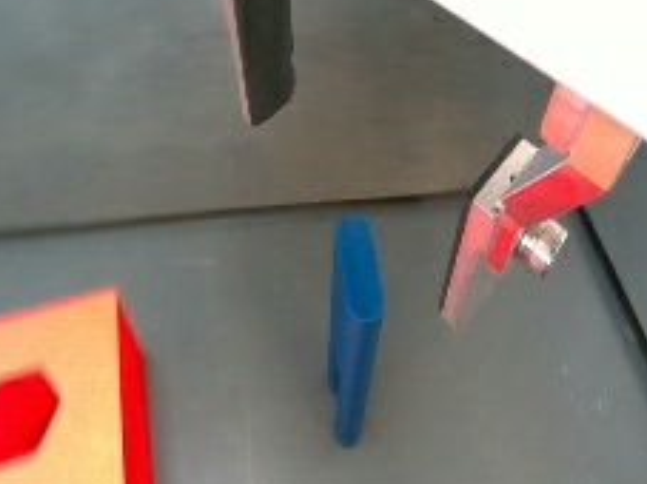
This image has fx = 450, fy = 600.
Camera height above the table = 9.4 inches.
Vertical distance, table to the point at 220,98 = 2.0 inches.
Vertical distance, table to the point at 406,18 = 3.0 inches.
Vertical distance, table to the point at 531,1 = 8.1 inches.
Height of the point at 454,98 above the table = 1.8 inches.
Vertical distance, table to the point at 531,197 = 6.7 inches.
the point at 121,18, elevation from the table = 3.1 inches.
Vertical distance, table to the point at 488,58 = 2.4 inches.
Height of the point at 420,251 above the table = 0.0 inches.
